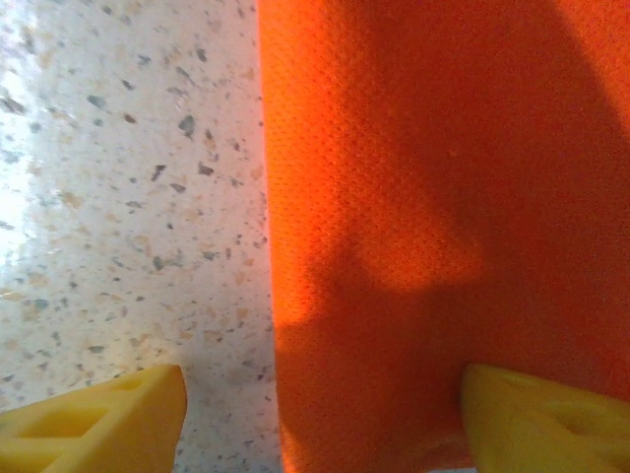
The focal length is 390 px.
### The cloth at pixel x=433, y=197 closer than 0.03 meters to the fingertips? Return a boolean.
False

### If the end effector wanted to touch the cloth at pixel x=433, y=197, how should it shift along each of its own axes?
Right 0.025 meters; up 0.043 meters; forward 0.014 meters

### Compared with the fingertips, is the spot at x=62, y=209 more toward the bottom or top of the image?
Top

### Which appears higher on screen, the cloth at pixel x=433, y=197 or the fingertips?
The cloth at pixel x=433, y=197

